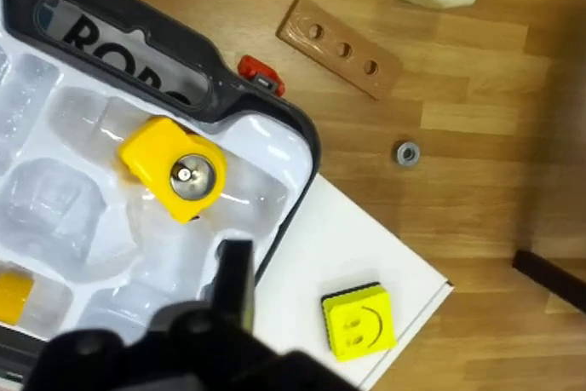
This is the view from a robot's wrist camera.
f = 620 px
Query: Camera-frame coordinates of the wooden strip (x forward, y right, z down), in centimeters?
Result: [56.7, 3.9, -10.9]
